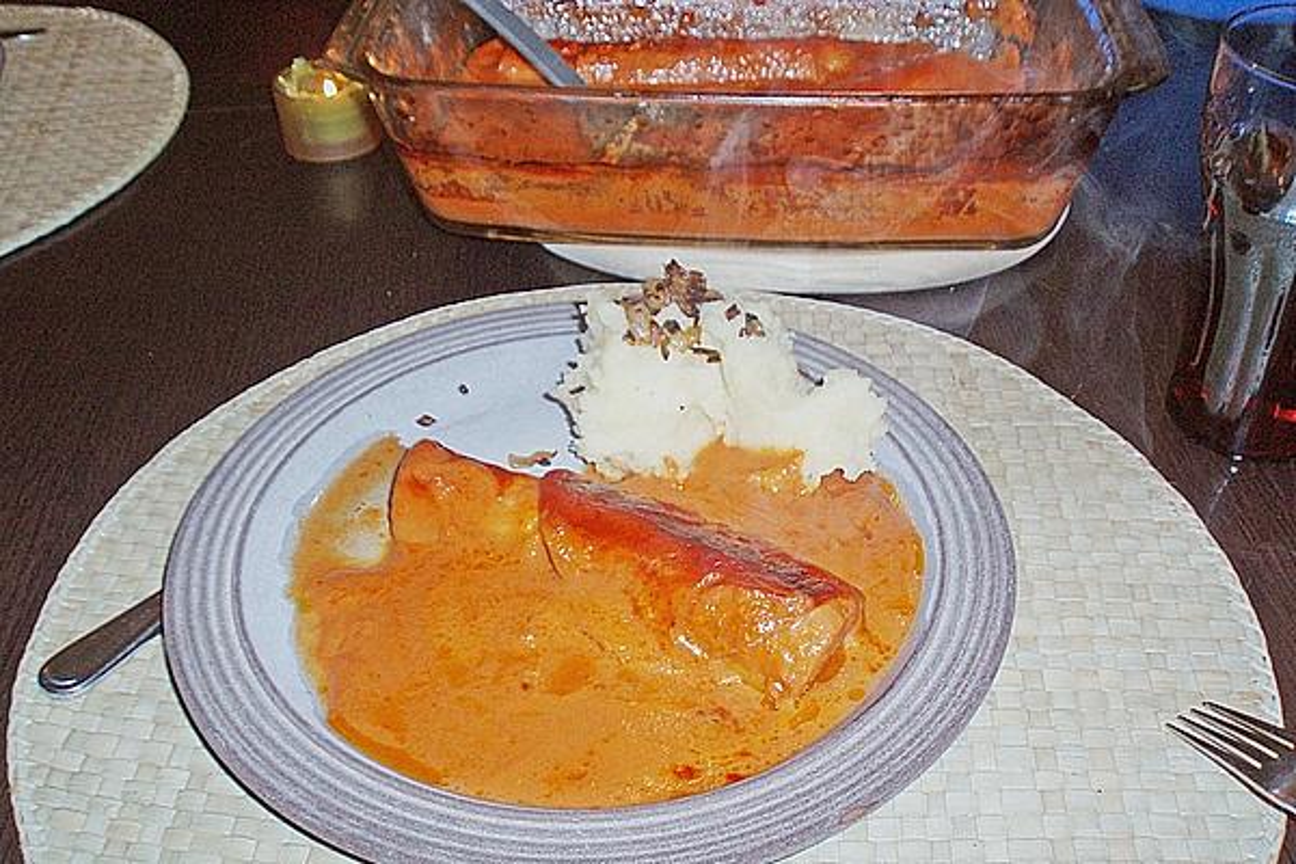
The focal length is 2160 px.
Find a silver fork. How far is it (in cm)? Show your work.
Pixel: (1245, 750)
Edges: (1186, 711), (1294, 785)
Size in the image = √((1294 − 1186)² + (785 − 711)²) = 131 px
Physical size ≈ 3.9 cm
Distance = focal length × physical size ÷ size in the image = 2160 × 3.9 ÷ 131 = 64.3 cm
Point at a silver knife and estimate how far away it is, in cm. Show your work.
Pixel: (102, 649)
Edges: (44, 687), (160, 608)
Size in the image = √((160 − 44)² + (687 − 608)²) = 140 px
Physical size ≈ 4.5 cm
Distance = focal length × physical size ÷ size in the image = 2160 × 4.5 ÷ 140 = 69.4 cm
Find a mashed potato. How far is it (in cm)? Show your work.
Pixel: (707, 387)
Edges: (577, 361), (884, 422)
Size in the image = √((884 − 577)² + (422 − 361)²) = 313 px
Physical size ≈ 10.9 cm
Distance = focal length × physical size ÷ size in the image = 2160 × 10.9 ÷ 313 = 75.2 cm
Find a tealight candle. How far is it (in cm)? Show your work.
Pixel: (322, 115)
Edges: (275, 76), (368, 152)
Size in the image = √((368 − 275)² + (152 − 76)²) = 120 px
Physical size ≈ 5.4 cm
Distance = focal length × physical size ÷ size in the image = 2160 × 5.4 ÷ 120 = 97.2 cm
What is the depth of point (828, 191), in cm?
82.2
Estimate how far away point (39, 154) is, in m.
0.975
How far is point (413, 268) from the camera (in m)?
0.910
